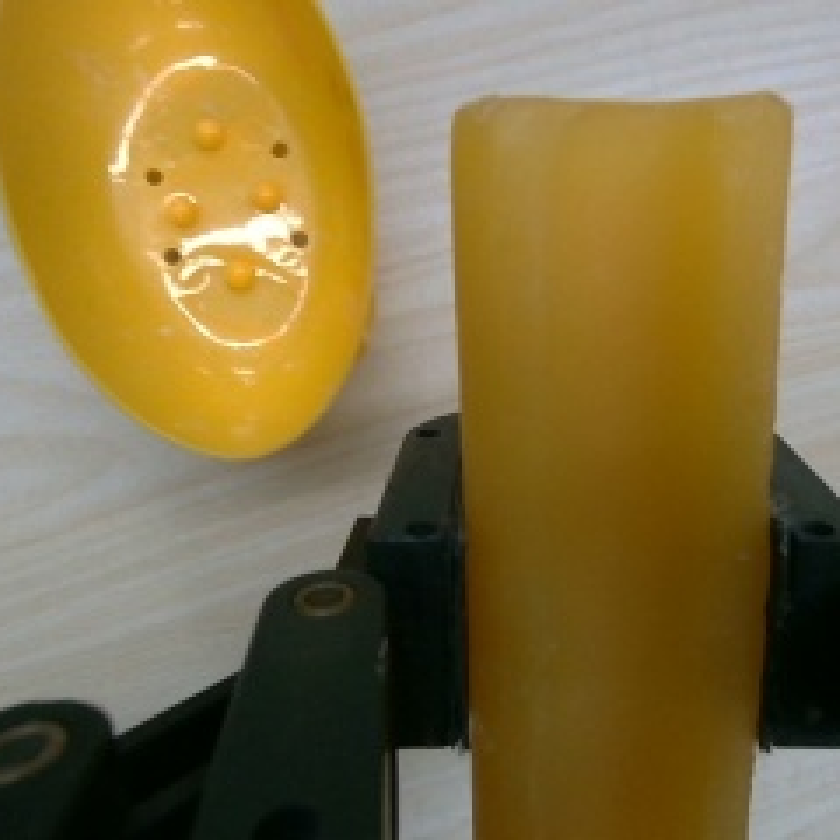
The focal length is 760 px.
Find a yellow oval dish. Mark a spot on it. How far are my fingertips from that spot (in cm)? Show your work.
Where the fingertips would meet: at (590, 470), depth ≈ 11.4 cm
Yellow oval dish: at (176, 127), depth ≈ 18.9 cm
Ahead = object depth - fingertip depth = 18.9 - 11.4 = 7.5 cm
Right of the fingertips ≈ -9.7 cm
Down from the fingertips ≈ -8.1 cm
Straight-line distance = √(ahead² + right² + down²) = √(7.5² + (-9.7)² + (-8.1)²) = 14.7 cm
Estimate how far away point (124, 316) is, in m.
0.180
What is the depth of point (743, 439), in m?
0.075
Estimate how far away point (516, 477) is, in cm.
7.5
